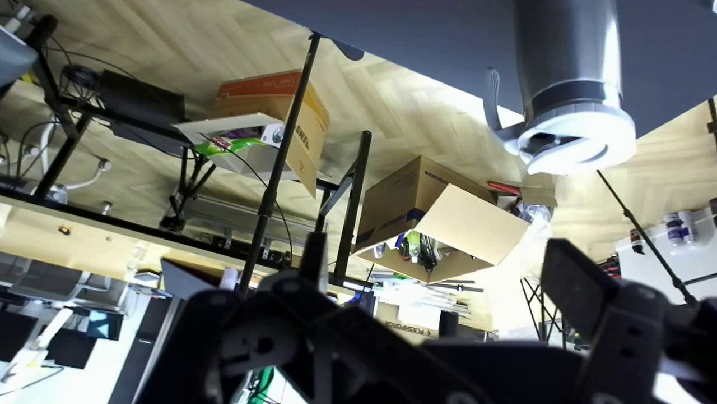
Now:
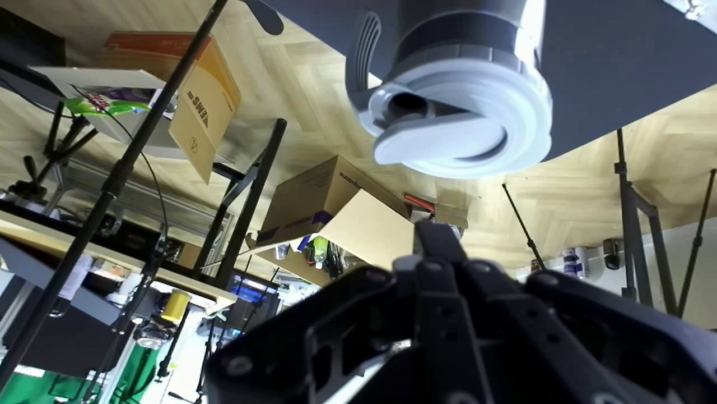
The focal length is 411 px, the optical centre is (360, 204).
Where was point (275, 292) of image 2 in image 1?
[370, 290]
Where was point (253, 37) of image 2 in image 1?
[338, 65]
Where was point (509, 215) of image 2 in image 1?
[599, 188]
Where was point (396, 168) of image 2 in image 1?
[478, 158]
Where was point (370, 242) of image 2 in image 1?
[462, 231]
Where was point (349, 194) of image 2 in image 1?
[438, 190]
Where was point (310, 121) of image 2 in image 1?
[392, 128]
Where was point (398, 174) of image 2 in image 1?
[480, 164]
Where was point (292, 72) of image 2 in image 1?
[374, 89]
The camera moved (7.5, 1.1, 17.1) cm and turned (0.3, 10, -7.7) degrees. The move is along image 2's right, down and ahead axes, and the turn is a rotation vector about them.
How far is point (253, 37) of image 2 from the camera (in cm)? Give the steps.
Same point in image 1: (338, 65)
Lens distortion: small
Without the rotation = (338, 65) rotated by (-0.3, -10, 7.7) degrees = (284, 58)
Disparity in x = 284 - 253 = 31 px
Pixels from centre = 284 - 360 = -76 px
Depth = (focal length × move right - pixels from centre × move ahead) / disparity = (411 × 7.5 - (-76) × 17.1) / 31 = (3082.5 - (-1299.6)) / 31 = 4382.1 / 31 = 141.4 cm
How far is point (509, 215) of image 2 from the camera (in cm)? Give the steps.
Same point in image 1: (599, 188)
Lens distortion: small
Without the rotation = (599, 188) rotated by (-0.3, -10, 7.7) degrees = (511, 216)
Disparity in x = 511 - 509 = 2 px, too small to triangulate
Depth by eye ≈ 211.6 cm
